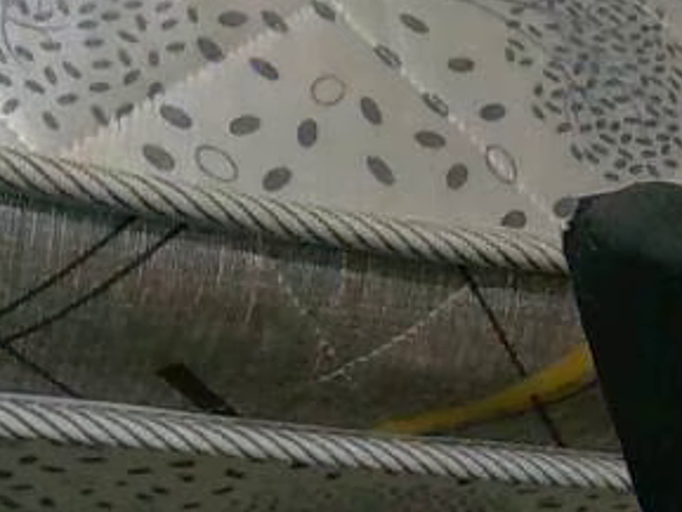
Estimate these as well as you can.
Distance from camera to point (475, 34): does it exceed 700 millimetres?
No.
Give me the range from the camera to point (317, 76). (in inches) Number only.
10.1
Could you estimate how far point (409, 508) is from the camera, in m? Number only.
0.350
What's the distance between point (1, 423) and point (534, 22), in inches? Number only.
7.7
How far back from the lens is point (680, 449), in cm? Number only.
8.9
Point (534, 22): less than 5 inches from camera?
No.
